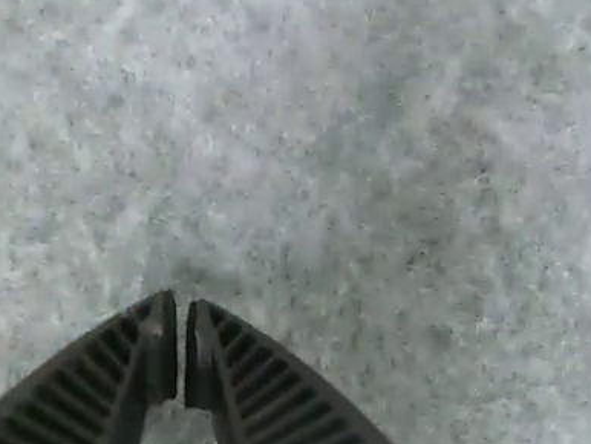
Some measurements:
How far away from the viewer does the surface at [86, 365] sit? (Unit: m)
around 0.104 m

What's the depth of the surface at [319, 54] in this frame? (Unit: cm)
around 15.4 cm

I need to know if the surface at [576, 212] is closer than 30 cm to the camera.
yes

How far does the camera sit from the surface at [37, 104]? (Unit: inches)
around 5.2 in

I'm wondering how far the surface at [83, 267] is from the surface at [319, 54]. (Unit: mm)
around 69 mm

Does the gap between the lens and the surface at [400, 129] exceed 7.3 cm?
yes

